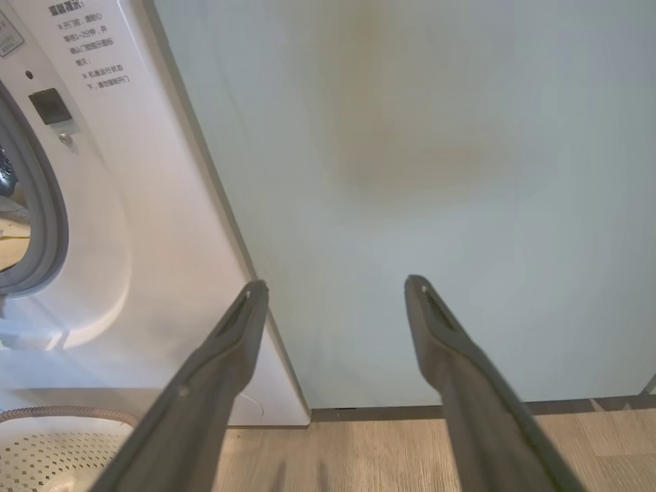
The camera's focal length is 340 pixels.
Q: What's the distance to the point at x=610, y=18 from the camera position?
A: Roughly 16.2 centimetres.
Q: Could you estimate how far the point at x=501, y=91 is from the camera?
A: It's 18.9 centimetres away.
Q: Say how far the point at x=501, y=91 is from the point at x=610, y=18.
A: Estimated: 6.2 centimetres.
